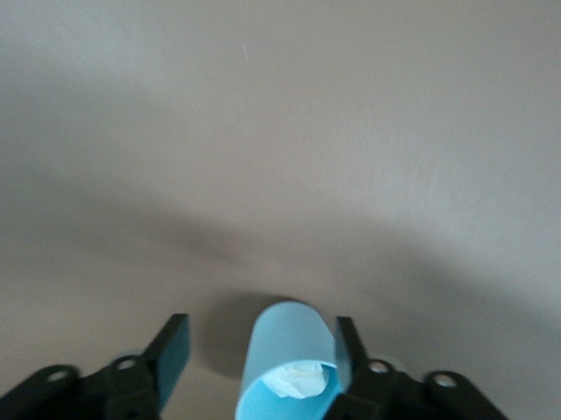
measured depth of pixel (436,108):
24 centimetres
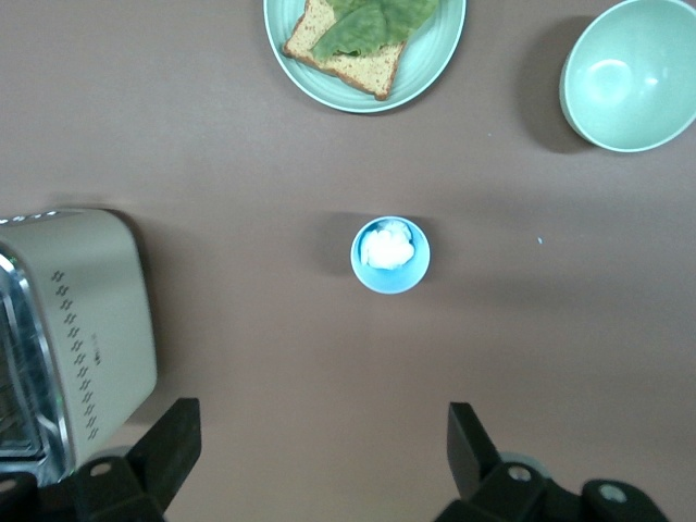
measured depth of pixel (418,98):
45 centimetres
